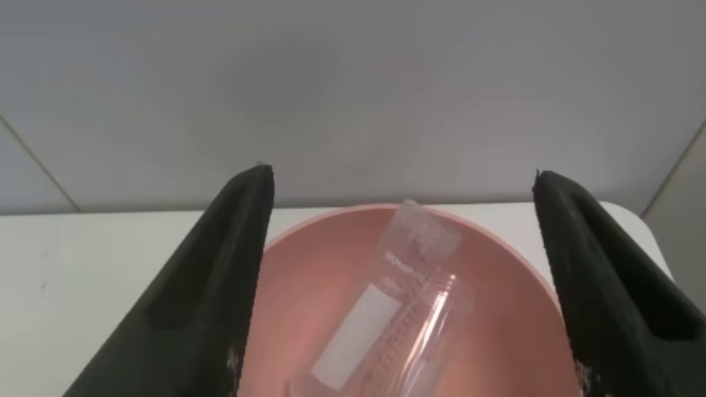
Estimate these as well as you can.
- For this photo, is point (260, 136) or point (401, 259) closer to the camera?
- Point (401, 259).
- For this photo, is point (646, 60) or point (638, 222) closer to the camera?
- Point (646, 60).
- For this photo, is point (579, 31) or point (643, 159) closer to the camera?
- Point (579, 31).
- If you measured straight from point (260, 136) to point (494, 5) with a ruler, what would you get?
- 14.4 centimetres.
